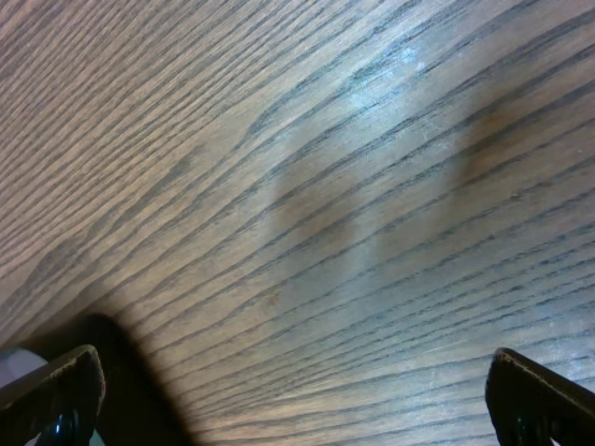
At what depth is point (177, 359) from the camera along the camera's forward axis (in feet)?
0.684

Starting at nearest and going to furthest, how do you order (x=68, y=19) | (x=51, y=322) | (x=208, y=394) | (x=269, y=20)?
(x=269, y=20), (x=68, y=19), (x=208, y=394), (x=51, y=322)

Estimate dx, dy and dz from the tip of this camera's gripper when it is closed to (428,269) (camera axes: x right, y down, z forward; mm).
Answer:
(51, -17, 58)

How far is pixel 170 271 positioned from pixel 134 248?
0.022 m

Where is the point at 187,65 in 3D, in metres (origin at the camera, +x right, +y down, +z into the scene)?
(-0.044, -0.063, 0.160)

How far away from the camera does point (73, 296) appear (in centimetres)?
22.0

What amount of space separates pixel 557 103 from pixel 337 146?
7.1cm

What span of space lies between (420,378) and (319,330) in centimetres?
4.6

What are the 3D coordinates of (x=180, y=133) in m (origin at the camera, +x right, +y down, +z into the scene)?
(-0.050, -0.038, 0.170)

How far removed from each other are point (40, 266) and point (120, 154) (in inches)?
3.66

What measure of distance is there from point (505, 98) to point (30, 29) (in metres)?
0.200

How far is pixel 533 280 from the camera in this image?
14.2 cm

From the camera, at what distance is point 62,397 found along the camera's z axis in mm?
80

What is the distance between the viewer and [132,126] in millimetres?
176

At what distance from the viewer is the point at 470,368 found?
0.159 metres

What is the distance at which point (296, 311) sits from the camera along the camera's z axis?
177 mm

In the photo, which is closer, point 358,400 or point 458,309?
point 458,309

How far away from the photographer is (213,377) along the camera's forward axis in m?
0.204

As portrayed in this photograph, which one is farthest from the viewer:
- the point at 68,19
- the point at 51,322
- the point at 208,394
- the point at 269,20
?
the point at 51,322

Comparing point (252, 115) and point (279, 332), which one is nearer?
point (252, 115)

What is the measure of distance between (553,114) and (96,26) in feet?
0.583

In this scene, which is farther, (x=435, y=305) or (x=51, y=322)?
(x=51, y=322)

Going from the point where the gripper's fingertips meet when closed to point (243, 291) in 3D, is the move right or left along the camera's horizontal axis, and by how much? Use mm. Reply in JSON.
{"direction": "left", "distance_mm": 23}

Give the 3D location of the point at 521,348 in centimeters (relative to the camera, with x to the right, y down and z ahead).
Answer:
(8.4, 4.7, 15.1)

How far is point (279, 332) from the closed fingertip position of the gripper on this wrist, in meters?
0.090

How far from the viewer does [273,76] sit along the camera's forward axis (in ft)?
0.493

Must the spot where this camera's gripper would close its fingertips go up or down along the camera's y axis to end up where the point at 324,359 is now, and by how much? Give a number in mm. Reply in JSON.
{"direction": "down", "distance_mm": 27}
